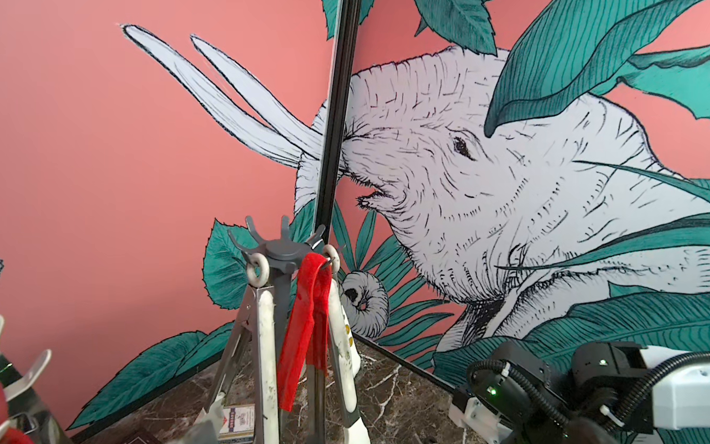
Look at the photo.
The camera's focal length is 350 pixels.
Seen from the camera, the small card box seen at (240,417) lies at a depth of 0.602 meters.
From the spot at (366,318) to the small card box seen at (240,417) it is 0.417 meters.
Of the spot at (7,282) and the spot at (146,146), nearest the camera position is the spot at (7,282).
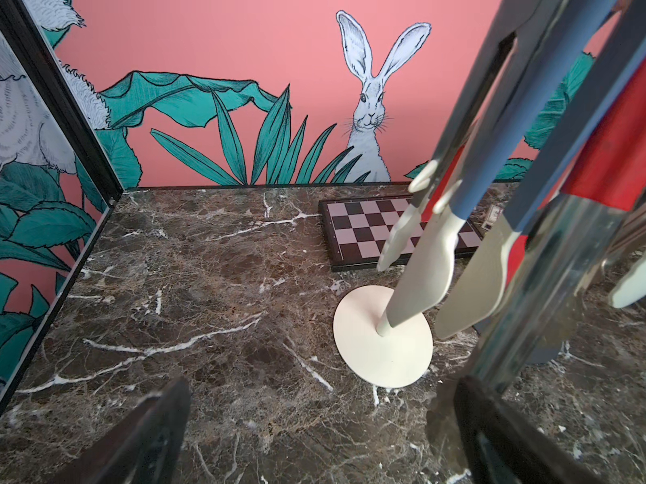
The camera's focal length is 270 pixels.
Seen from the camera, the checkered board seen at (357,228) lies at a depth of 0.480 meters.
From the checkered board seen at (357,228) to the spot at (602,16) it is 0.387 meters.
Of the spot at (502,422) and the spot at (197,63), nearest the camera position is the spot at (502,422).
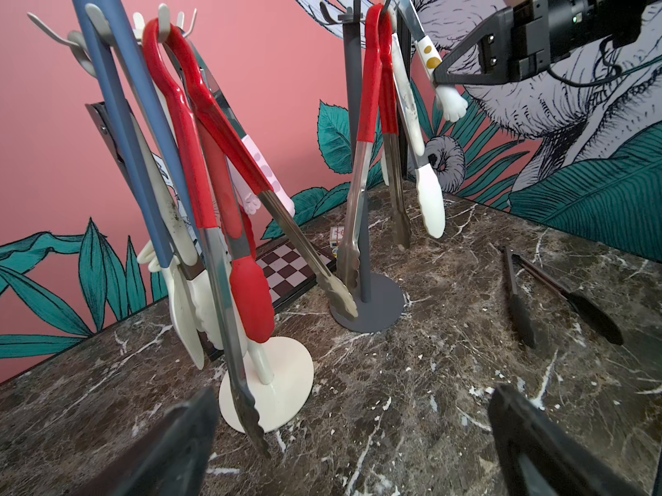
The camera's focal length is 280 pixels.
Seen from the camera, the cream-white pole rack seen at (286,378) lies at a depth of 0.428 meters.
From the spot at (486,183) to the spot at (187,480) it is 0.889 meters.
Of the spot at (521,111) and the spot at (632,411), nearest the camera position is the spot at (632,411).
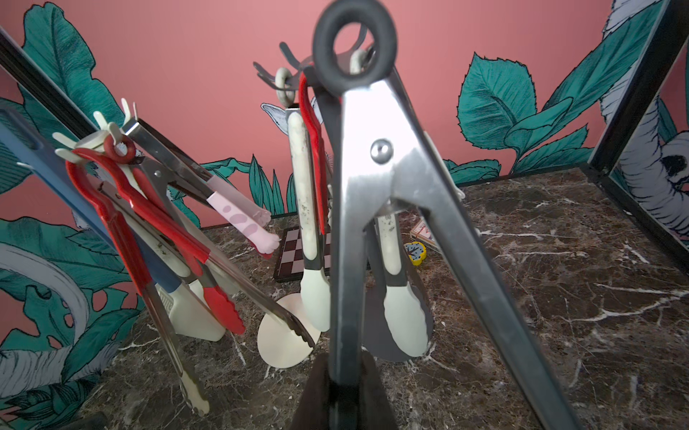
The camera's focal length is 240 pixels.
Seen from the camera, the spot at (415,17) lies at a depth of 0.444 meters.
From the spot at (294,37) to the spot at (344,182) it is 0.536 meters.
Of the spot at (576,290) and the spot at (344,182), nearest the camera position is the spot at (344,182).
